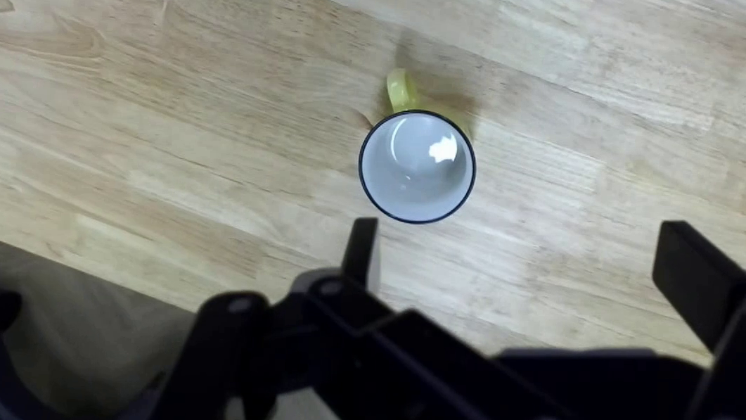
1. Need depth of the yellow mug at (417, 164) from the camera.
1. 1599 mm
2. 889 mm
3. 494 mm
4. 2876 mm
3.
